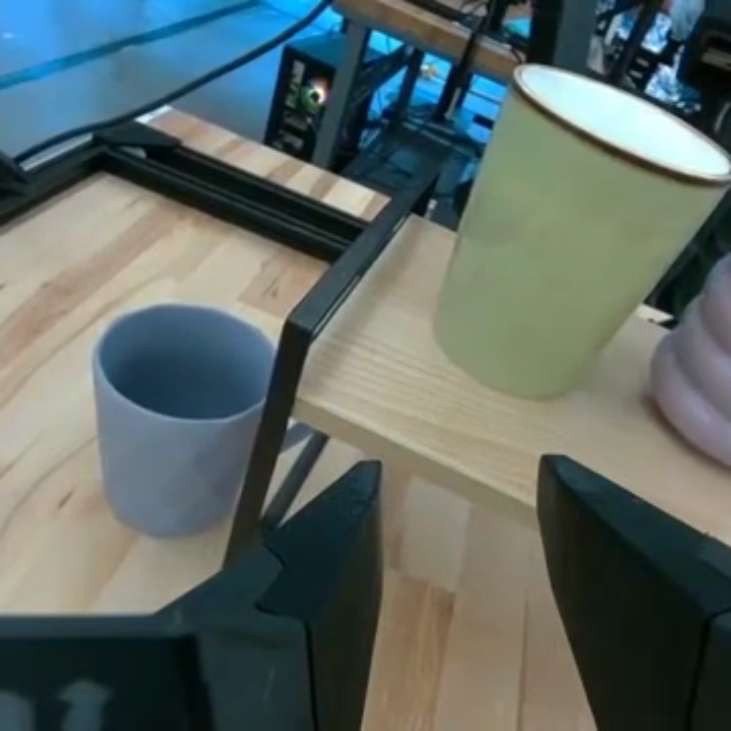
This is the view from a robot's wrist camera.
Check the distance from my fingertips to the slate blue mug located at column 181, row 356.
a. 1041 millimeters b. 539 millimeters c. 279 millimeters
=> c
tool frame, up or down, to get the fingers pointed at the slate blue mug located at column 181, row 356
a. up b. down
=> b
